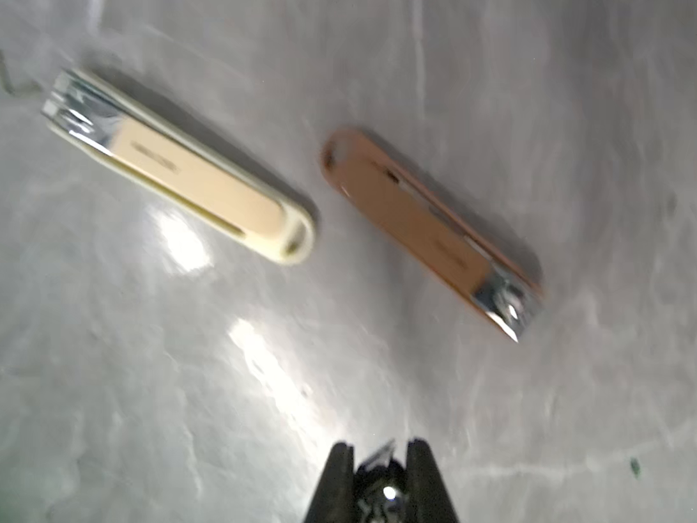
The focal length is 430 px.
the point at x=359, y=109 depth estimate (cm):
13.8
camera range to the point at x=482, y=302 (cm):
13.8
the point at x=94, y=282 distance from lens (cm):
15.7
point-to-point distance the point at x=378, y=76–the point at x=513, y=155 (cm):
5.2
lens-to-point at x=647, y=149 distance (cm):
13.4
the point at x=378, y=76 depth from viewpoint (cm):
13.5
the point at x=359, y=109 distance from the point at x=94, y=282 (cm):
10.6
